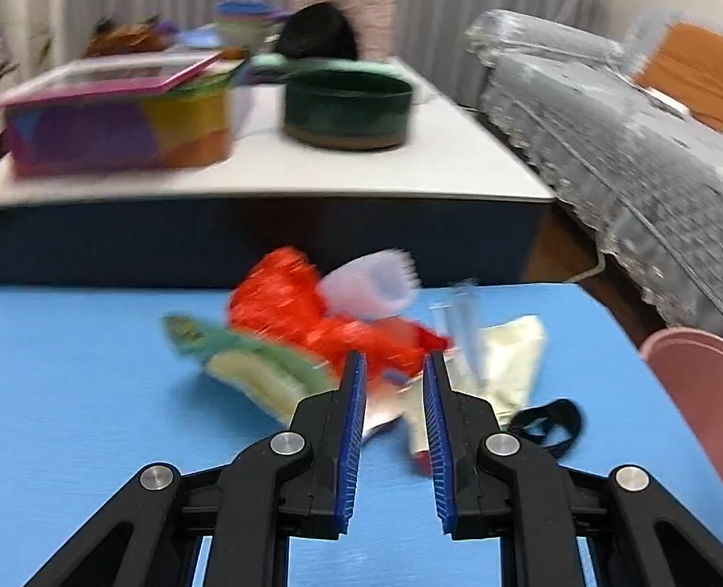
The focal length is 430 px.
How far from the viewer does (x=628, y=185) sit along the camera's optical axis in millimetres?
837

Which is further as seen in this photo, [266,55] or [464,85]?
[464,85]

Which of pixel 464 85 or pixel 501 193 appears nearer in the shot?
pixel 501 193

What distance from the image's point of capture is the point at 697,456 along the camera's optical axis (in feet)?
0.82

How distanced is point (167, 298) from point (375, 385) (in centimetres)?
20.8

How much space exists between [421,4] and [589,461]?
7.019 feet

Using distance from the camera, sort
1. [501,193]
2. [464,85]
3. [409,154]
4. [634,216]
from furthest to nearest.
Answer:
[464,85] → [634,216] → [409,154] → [501,193]

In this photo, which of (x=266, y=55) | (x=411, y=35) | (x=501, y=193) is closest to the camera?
(x=501, y=193)

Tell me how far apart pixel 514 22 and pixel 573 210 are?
912mm

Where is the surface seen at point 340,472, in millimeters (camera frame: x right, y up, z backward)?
(-5, -35, -78)

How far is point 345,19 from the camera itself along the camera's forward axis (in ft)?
2.02

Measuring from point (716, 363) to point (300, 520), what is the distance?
0.58 m

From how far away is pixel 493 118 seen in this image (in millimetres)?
1512

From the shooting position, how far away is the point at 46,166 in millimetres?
304

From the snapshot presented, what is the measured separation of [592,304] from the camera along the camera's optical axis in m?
0.40

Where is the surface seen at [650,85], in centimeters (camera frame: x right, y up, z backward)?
(105.2, 74.8, -116.3)

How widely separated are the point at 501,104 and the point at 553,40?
1.390 ft

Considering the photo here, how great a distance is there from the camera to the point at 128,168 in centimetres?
32.1

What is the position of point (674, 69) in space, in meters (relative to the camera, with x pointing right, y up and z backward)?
(1.127, 0.795, -1.077)

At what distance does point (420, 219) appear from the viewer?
1.147 ft

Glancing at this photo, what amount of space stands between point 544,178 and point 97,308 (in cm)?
123.1

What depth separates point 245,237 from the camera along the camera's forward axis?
0.34 metres

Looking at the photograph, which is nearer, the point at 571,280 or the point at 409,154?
the point at 409,154
